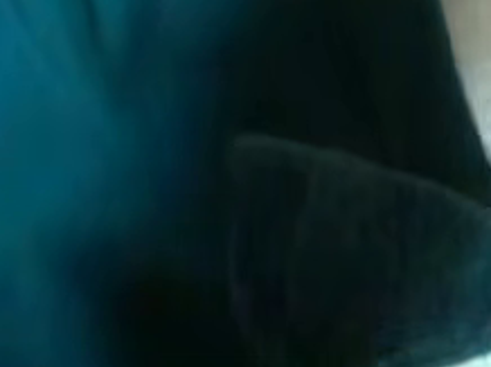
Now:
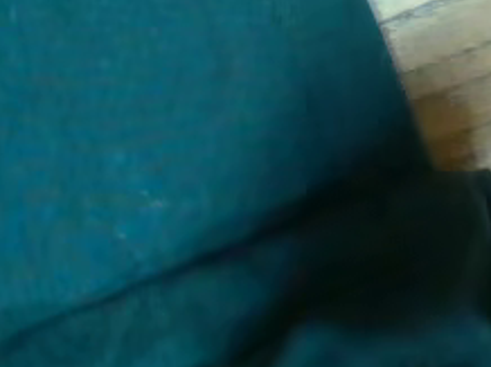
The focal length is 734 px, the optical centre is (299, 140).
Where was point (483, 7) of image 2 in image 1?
out of view
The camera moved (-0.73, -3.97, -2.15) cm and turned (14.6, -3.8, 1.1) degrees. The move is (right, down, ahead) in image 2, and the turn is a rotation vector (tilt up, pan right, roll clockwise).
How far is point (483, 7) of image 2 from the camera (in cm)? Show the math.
Match in image 1: out of view, so can't triangulate
Depth ≈ 16.6 cm
